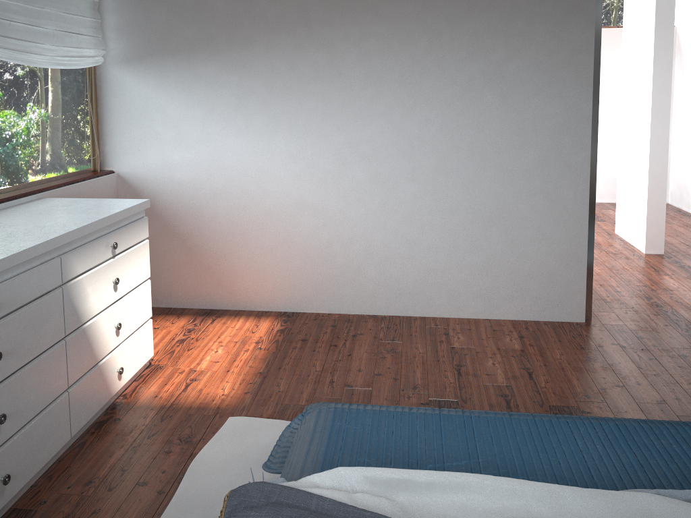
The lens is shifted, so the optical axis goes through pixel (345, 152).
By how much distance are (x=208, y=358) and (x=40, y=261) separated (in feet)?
4.21

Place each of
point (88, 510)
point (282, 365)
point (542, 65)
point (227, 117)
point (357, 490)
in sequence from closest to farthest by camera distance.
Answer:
1. point (357, 490)
2. point (88, 510)
3. point (282, 365)
4. point (542, 65)
5. point (227, 117)

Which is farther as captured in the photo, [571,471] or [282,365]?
[282,365]

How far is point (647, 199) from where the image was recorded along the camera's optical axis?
508 centimetres

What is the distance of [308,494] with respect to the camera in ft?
4.80

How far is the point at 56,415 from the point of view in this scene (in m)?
2.24

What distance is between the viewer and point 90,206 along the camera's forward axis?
285cm

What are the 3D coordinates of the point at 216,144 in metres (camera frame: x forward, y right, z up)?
(3.78, -0.83, 0.05)

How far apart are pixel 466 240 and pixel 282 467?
1.94 metres

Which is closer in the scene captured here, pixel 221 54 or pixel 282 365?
pixel 282 365

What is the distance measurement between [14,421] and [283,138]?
212cm

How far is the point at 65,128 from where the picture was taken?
138 inches

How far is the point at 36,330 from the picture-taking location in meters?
2.12

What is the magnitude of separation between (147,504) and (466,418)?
114cm

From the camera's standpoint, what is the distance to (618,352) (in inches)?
126

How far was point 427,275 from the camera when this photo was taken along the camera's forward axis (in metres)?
3.70

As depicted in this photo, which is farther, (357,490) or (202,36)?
(202,36)

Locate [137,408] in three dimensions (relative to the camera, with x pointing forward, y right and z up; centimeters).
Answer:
(267, -94, -116)

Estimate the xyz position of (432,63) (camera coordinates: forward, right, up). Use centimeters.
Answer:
(357, 53, 54)

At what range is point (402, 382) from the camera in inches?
114

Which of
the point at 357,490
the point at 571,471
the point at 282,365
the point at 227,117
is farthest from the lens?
the point at 227,117

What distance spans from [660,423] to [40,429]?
7.15 ft

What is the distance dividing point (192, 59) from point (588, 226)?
8.71 feet
